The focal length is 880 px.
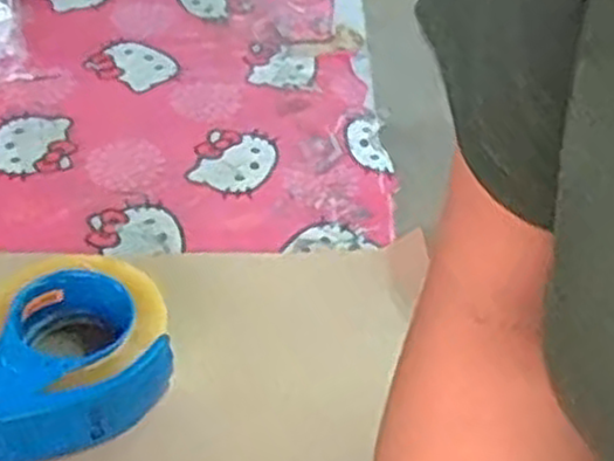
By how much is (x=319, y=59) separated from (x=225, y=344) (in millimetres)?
382

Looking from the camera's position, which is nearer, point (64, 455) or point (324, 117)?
point (64, 455)

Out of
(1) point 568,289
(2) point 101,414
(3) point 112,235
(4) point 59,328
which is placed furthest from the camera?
(3) point 112,235

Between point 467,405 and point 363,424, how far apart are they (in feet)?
0.885

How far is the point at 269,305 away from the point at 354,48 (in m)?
0.360

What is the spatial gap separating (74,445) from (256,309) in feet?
0.529

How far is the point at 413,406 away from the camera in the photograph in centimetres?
35.6

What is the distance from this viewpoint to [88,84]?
84.1cm

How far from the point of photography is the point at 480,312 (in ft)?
1.126

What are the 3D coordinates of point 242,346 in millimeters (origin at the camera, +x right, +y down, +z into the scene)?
(-45, 82, 628)

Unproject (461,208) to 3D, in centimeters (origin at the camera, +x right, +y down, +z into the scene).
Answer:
(6.0, -0.9, 34.2)

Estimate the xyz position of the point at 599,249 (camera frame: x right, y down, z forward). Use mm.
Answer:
(77, 5, 234)

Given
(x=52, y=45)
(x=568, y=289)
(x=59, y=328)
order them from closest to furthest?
(x=568, y=289)
(x=59, y=328)
(x=52, y=45)

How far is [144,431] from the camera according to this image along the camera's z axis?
22.62 inches

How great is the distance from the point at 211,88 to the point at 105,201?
178 mm

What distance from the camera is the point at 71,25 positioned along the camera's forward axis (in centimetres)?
89.5

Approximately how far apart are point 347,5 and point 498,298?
68.8 centimetres

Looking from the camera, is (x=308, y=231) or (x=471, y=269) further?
(x=308, y=231)

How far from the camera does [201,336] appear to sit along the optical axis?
62.6 cm

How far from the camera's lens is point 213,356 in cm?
61.6

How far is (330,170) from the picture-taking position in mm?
783

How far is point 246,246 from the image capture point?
2.338 ft

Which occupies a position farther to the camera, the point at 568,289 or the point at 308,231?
the point at 308,231
